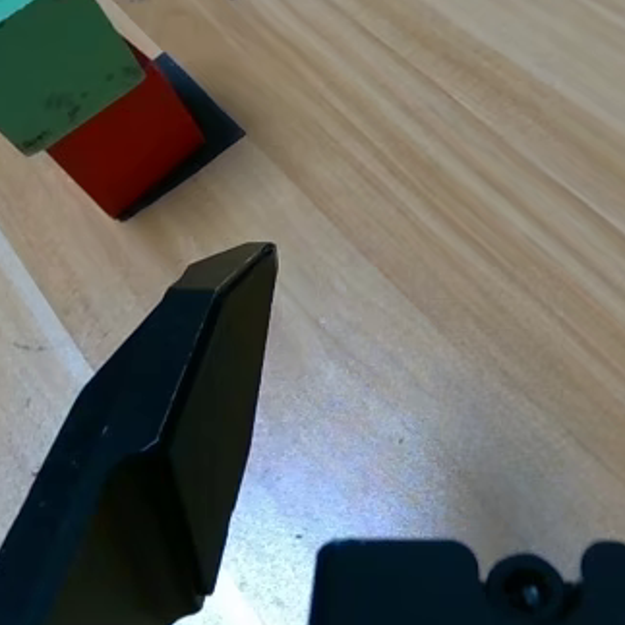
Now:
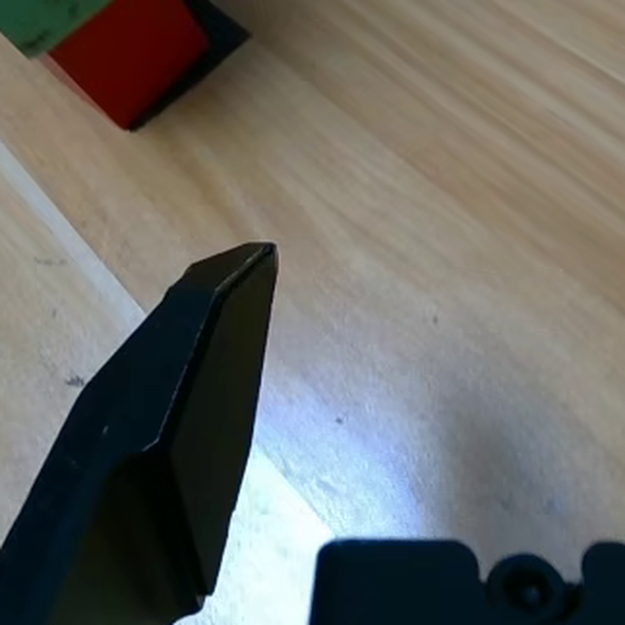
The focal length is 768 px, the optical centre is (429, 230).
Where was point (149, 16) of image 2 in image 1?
[148, 115]
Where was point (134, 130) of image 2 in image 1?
[123, 220]
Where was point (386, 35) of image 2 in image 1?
[375, 146]
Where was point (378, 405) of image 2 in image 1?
[338, 524]
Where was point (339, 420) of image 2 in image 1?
[299, 536]
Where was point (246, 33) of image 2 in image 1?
[241, 132]
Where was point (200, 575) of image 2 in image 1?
on the gripper
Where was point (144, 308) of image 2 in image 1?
hidden
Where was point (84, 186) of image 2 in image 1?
[69, 272]
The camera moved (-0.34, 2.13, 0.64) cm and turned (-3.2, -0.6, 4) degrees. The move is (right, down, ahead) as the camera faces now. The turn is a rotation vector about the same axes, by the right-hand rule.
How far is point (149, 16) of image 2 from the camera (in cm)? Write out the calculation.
Same point in image 1: (148, 115)
Lens distortion: small
Without the rotation = (148, 115) rotated by (3.2, 0.6, -4) degrees = (146, 91)
Disparity in y = 91 − 16 = 75 px
Pixels from centre = 91 − 230 = -139 px
Depth = (focal length × move down − pixels from centre × move ahead) / disparity = (768 × 2.13 − (-139) × 0.64) / 75 = (1635.84 − (-88.96)) / 75 = 1724.8 / 75 = 23.0 cm
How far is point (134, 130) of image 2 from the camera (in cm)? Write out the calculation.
Same point in image 1: (123, 220)
Lens distortion: small
Without the rotation = (123, 220) rotated by (3.2, 0.6, -4) degrees = (130, 198)
Disparity in y = 198 − 130 = 68 px
Pixels from centre = 198 − 230 = -32 px
Depth = (focal length × move down − pixels from centre × move ahead) / disparity = (768 × 2.13 − (-32) × 0.64) / 68 = (1635.84 − (-20.48)) / 68 = 1656.32 / 68 = 24.4 cm
